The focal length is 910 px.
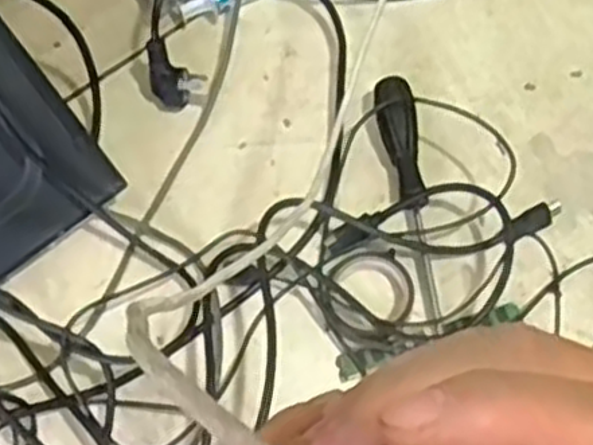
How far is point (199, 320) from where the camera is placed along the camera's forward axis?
0.613m

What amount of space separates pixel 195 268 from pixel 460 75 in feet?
0.831

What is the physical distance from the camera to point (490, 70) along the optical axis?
0.704 meters

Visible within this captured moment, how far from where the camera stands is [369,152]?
680 millimetres

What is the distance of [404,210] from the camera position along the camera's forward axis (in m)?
0.650

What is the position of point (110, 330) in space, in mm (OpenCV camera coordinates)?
(-128, 74, 636)

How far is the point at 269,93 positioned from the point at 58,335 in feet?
0.818

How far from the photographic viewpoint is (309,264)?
2.116ft

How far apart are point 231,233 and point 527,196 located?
0.715 ft

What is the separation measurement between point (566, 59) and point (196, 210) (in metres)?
0.310

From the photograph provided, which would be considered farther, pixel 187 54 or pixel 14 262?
pixel 187 54

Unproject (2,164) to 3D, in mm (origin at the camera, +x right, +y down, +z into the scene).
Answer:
(-192, -38, 607)

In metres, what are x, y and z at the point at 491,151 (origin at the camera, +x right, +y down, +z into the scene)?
(0.145, -0.053, 0.669)

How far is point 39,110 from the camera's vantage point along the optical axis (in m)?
0.602

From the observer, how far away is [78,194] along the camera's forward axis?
2.063ft

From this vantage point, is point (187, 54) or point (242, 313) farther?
point (187, 54)

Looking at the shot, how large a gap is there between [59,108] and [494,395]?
502 millimetres

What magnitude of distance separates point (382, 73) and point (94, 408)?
0.327 meters

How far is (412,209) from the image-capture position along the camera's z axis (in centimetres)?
64.8

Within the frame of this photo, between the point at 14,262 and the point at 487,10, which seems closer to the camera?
the point at 14,262

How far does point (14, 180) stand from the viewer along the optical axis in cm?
61.2
